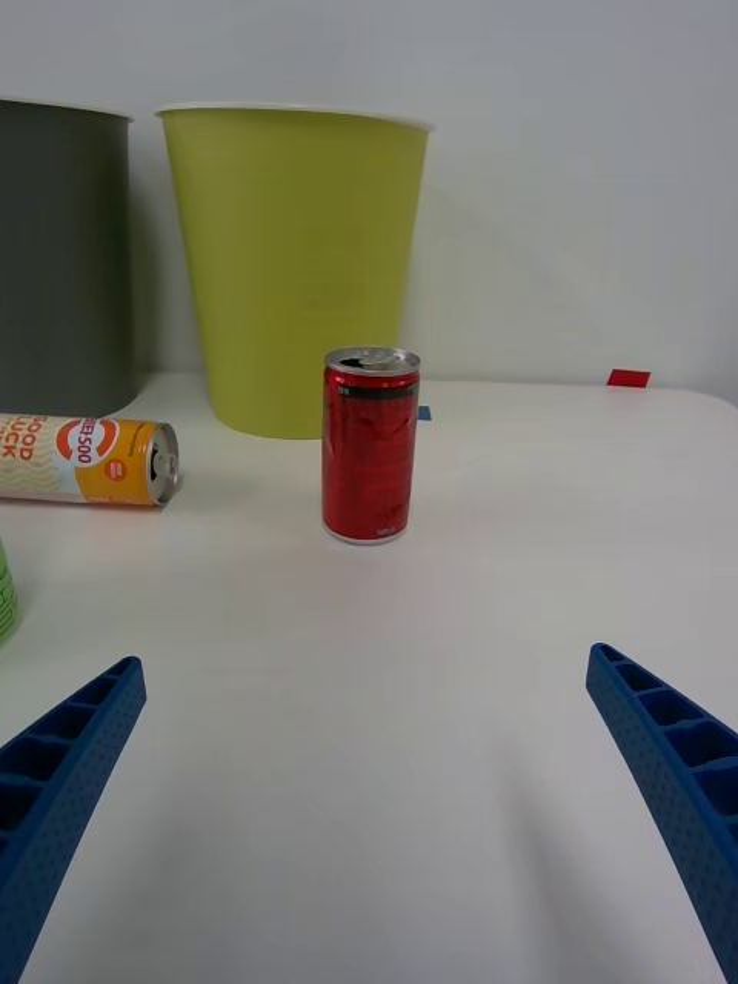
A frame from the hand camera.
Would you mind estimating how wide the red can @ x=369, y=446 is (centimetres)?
It's about 5.1cm across.

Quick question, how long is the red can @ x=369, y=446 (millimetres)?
Somewhere around 112mm.

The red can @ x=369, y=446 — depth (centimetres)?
Its depth is about 32.1cm.

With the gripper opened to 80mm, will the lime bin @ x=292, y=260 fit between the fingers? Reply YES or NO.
NO

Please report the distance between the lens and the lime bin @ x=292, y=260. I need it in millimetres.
It's 422mm away.

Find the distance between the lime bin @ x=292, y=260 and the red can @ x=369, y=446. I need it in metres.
roughly 0.179m

